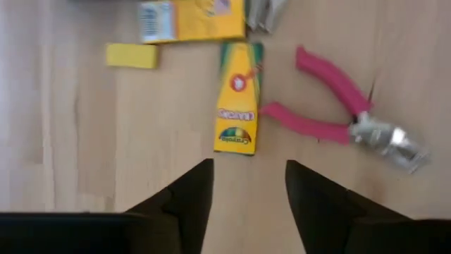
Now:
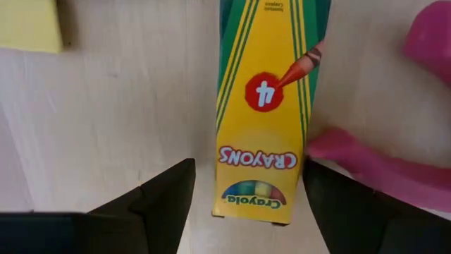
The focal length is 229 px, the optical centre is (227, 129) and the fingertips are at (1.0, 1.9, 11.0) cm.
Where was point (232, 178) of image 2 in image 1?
[224, 126]
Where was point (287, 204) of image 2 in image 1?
[251, 141]
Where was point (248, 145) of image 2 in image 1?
[231, 108]
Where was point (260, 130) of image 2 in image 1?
[237, 100]
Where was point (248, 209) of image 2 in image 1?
[232, 145]
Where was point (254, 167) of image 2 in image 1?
[234, 120]
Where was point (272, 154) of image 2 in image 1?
[243, 112]
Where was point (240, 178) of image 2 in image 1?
[228, 126]
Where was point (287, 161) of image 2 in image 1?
[250, 116]
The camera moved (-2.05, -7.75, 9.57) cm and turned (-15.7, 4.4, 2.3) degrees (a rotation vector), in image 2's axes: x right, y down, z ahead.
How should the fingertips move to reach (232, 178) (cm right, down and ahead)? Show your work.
Match in image 1: (224, 126)
Lens distortion: small
Corrected for the turn = (224, 126) rotated by (15.7, -4.4, -2.3) degrees = (204, 62)
Disparity in y = 62 - 178 = -116 px
Pixels from centre = 62 - 129 = -67 px
Depth = (focal length * move down - pixels from centre * move ahead) / disparity = (229 * (-7.75) - (-67) * 9.57) / (-116) = (-1774.75 - (-641.19)) / (-116) = -1133.56 / (-116) = 9.8 cm
Right of the camera = (x - centre x) * depth / focal length = (232 - 227) * 9.8 / 229 = 0.2 cm
Down from the camera = (y - centre y) * depth / focal length = (178 - 129) * 9.8 / 229 = 2.1 cm
From the fingertips = (right, down, depth) - fingertips = (0.2, 2.1, 9.8) - (1.0, 1.9, 11.0) = (-0.8, 0.2, -1.2) cm
Is that point where the fingertips would close? yes
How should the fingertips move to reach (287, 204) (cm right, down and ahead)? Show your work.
Match in image 1: (251, 141)
Lens distortion: small
Corrected for the turn = (251, 141) rotated by (15.7, -4.4, -2.3) degrees = (233, 77)
Disparity in y = 77 - 204 = -127 px
Pixels from centre = 77 - 129 = -52 px
Depth = (focal length * move down - pixels from centre * move ahead) / disparity = (229 * (-7.75) - (-52) * 9.57) / (-127) = (-1774.75 - (-497.64)) / (-127) = -1277.11 / (-127) = 10.1 cm
Right of the camera = (x - centre x) * depth / focal length = (287 - 227) * 10.1 / 229 = 2.6 cm
Down from the camera = (y - centre y) * depth / focal length = (204 - 129) * 10.1 / 229 = 3.3 cm
From the fingertips = (right, down, depth) - fingertips = (2.6, 3.3, 10.1) - (1.0, 1.9, 11.0) = (1.6, 1.4, -0.9) cm
Is that point where the fingertips would close? yes
